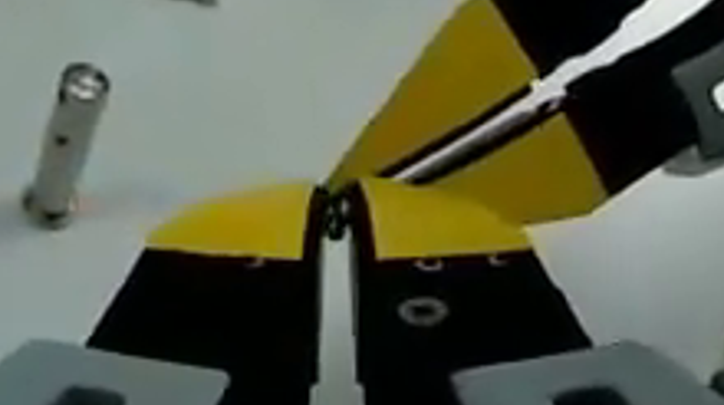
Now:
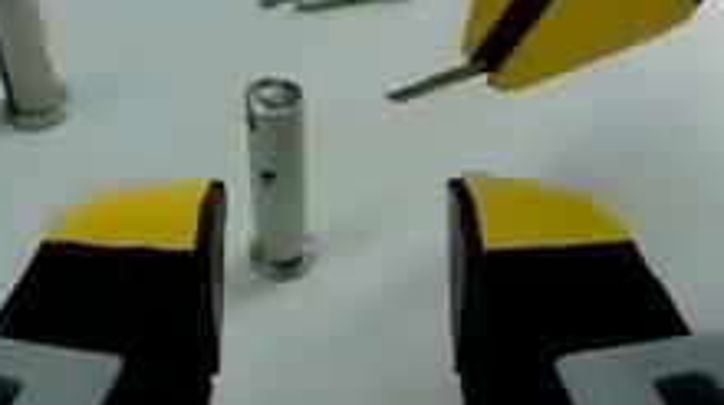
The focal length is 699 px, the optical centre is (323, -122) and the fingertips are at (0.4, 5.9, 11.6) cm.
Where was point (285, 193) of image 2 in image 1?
[71, 158]
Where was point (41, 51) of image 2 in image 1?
out of view
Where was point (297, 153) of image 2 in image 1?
[91, 129]
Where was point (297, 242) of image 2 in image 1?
[66, 198]
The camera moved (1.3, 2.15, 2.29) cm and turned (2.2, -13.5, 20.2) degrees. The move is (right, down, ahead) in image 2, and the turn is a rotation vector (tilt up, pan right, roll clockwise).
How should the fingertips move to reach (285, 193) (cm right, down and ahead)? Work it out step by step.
In image 1: (71, 158)
Lens distortion: too large to triangulate
Depth: about 15.8 cm
Right of the camera: about -0.9 cm
Down from the camera: about 7.7 cm
From the fingertips = (right, down, depth) - fingertips = (-0.9, 7.7, 15.8) - (0.4, 5.9, 11.6) = (-1.3, 1.8, 4.2) cm
Is that point where the fingertips would close? no
